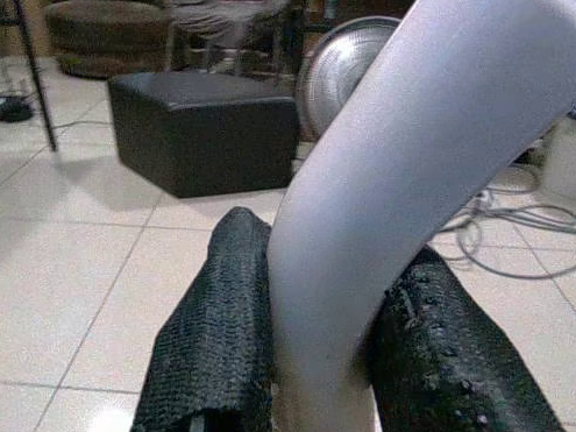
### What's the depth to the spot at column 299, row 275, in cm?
roughly 7.1cm

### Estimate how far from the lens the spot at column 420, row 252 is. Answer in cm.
roughly 7.4cm

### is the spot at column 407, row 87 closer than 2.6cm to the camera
no

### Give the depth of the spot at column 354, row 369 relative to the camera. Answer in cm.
roughly 7.7cm

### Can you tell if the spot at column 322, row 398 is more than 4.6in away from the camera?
no

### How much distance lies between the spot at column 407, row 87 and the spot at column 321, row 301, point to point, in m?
roughly 0.032m

